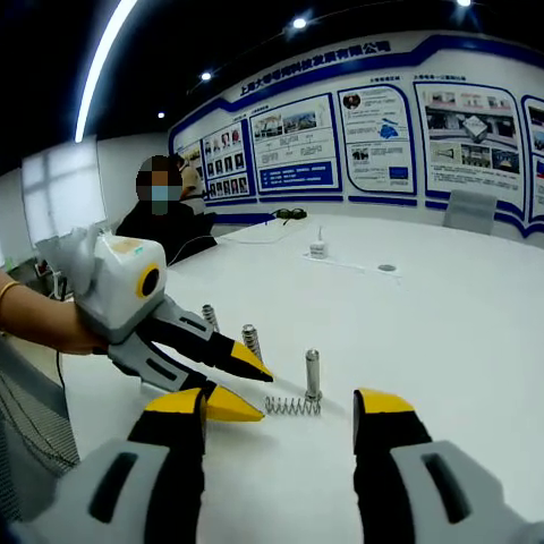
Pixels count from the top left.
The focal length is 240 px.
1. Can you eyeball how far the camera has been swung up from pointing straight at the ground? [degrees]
about 69 deg
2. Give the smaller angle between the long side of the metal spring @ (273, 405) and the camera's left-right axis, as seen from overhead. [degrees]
about 9 deg
